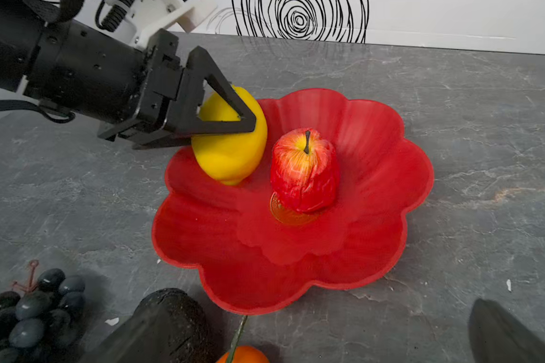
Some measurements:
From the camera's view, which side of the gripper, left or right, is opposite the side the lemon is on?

right

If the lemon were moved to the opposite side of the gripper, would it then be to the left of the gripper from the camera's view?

no

